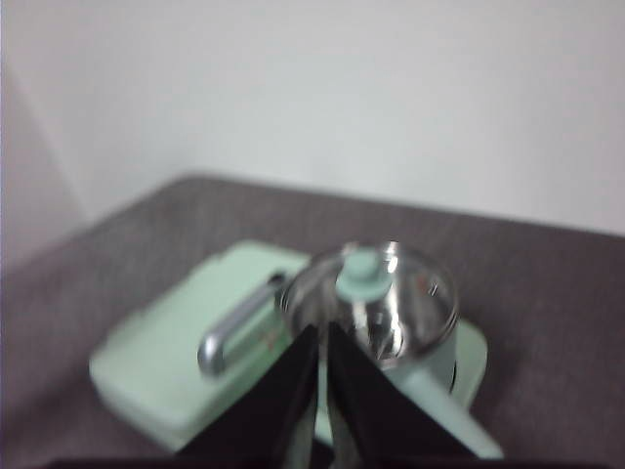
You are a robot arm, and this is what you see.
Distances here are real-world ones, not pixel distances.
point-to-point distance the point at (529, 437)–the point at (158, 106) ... 39 inches
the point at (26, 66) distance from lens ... 48 inches
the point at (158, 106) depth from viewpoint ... 41 inches
